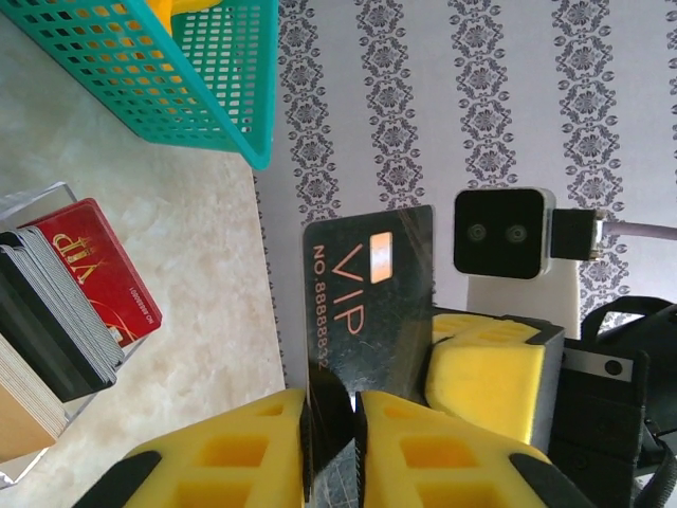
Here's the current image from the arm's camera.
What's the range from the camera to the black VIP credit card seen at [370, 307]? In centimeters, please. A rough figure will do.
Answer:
9 centimeters
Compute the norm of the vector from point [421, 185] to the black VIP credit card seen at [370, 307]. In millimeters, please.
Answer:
576 millimeters
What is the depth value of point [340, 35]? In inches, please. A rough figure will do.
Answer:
25 inches
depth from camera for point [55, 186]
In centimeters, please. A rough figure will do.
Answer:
28 centimeters
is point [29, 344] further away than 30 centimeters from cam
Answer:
No
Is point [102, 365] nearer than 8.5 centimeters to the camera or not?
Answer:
No
